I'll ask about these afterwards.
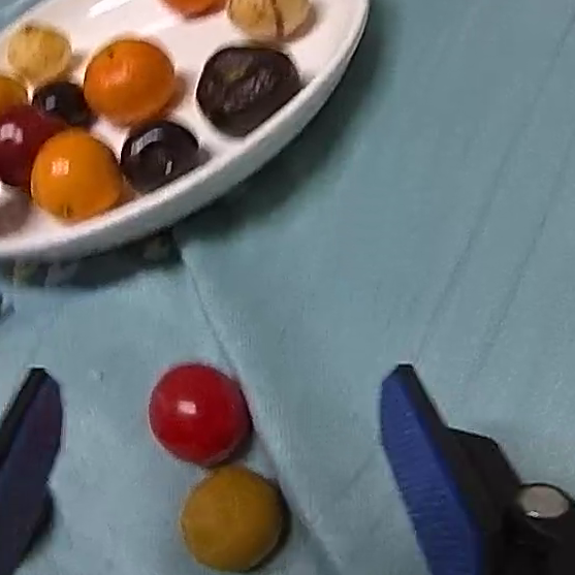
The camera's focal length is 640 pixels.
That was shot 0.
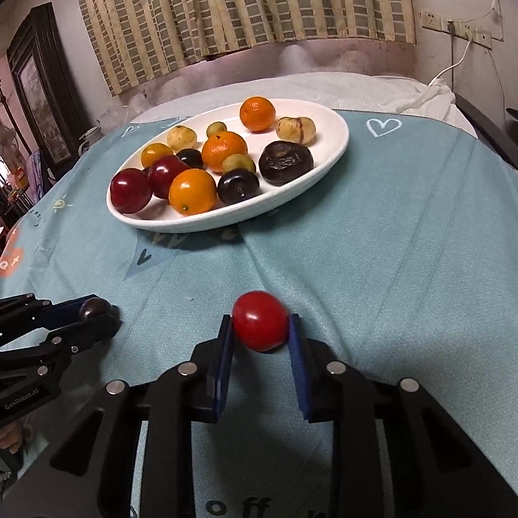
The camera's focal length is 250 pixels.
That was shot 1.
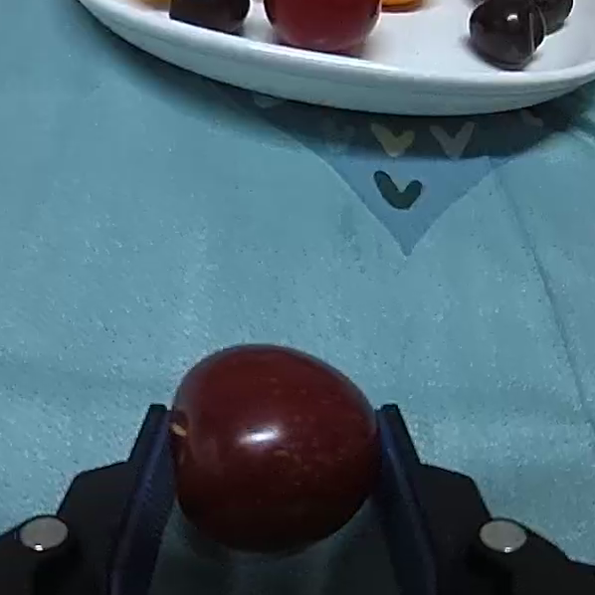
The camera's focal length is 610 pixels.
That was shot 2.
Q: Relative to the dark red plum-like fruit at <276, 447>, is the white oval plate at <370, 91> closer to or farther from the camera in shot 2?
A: farther
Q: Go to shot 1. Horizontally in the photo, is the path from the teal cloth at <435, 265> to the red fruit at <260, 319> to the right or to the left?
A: left
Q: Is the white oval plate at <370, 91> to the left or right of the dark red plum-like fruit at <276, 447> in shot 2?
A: right
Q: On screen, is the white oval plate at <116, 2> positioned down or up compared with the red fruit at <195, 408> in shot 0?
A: up
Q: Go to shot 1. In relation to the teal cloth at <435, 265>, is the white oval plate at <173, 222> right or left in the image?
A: left
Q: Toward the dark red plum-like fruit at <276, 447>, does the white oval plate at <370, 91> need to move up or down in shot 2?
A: down
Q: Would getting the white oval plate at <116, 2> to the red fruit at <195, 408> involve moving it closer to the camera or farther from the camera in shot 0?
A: closer
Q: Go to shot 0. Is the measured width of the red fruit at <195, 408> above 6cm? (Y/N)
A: N
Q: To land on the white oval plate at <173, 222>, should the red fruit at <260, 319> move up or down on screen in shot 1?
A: up
